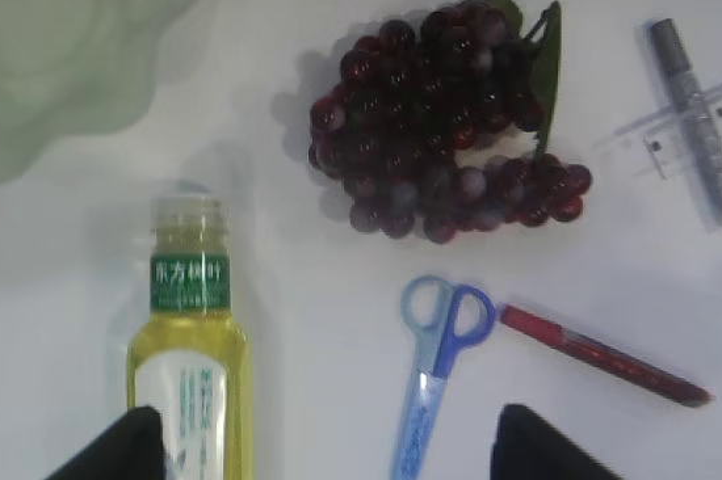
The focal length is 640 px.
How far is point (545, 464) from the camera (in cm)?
9.5
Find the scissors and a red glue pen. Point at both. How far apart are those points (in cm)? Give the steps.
Scissors: pixel (440, 344), depth ≈ 37.2 cm
Red glue pen: pixel (562, 340), depth ≈ 37.1 cm
Difference across the image ≈ 6.9 cm
Depth difference = 37.2 - 37.1 = 0.1 cm
Total distance = sqrt(difference across the image^2 + depth difference^2) = sqrt(6.9^2 + 0.1^2) = 6.9 cm
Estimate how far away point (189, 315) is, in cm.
31.7
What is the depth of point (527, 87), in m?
0.340
